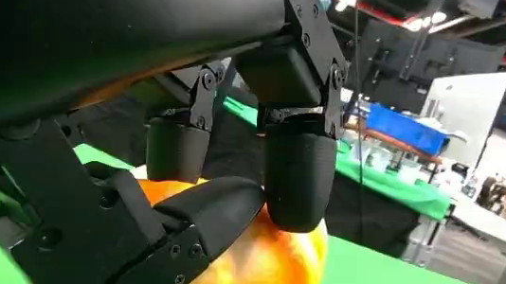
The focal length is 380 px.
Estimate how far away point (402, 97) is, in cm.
243.5
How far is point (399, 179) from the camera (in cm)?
99.7
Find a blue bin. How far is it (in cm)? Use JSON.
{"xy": [410, 128], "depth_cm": 108.5}
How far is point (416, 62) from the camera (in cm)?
235.0
